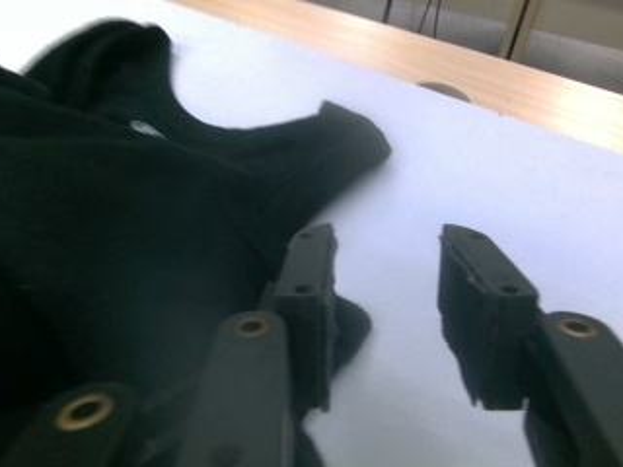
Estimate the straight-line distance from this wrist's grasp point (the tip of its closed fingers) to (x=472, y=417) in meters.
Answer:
0.07

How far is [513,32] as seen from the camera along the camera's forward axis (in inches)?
47.73

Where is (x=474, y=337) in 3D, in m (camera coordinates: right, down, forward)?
(0.031, 0.020, 0.077)

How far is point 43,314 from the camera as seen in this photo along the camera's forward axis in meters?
0.14

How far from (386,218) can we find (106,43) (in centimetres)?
20.4

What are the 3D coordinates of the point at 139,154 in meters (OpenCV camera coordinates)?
(-0.073, -0.034, 0.188)

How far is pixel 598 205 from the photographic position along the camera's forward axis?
7.62 inches

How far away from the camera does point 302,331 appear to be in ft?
0.25

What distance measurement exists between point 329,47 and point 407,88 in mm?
104

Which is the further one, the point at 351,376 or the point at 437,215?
the point at 437,215

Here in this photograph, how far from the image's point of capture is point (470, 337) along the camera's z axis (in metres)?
0.08

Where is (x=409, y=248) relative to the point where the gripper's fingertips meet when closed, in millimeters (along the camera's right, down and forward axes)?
(24, 0, 73)

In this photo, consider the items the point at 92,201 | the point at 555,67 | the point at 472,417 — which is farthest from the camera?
the point at 555,67

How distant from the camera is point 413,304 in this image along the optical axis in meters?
0.17

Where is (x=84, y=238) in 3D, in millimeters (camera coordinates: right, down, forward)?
(-84, 2, 166)

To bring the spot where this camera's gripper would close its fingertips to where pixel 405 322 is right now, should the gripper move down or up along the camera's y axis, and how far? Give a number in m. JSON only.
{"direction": "down", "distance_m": 0.028}

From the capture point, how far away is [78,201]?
0.567ft

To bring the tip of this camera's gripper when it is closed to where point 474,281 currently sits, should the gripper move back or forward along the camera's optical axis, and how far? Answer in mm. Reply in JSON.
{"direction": "back", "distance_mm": 33}

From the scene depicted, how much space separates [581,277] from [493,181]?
6.3 cm

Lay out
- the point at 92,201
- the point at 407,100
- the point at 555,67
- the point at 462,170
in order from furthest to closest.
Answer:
the point at 555,67, the point at 407,100, the point at 462,170, the point at 92,201

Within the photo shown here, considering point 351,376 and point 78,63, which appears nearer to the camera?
point 351,376

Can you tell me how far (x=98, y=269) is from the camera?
0.520ft

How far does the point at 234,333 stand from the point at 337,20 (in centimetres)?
35.7

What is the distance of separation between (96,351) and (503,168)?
19.6 centimetres

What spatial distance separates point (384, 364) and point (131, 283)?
0.317 ft

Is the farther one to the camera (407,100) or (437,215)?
(407,100)

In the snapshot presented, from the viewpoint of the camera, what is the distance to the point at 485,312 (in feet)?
0.24
